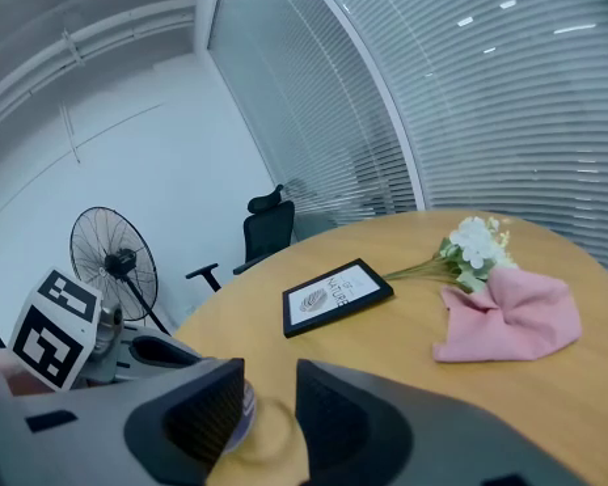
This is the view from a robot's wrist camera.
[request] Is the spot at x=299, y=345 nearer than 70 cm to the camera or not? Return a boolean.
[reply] true
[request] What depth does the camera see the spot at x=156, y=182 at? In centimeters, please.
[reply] Somewhere near 123 cm.
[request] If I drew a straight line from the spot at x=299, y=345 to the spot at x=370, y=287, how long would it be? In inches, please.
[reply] The distance is about 6 in.
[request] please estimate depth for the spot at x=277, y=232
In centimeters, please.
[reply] I'd say 128 cm.
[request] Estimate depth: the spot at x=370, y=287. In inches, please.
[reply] 14 in or so.
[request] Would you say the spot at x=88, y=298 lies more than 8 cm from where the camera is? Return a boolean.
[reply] true
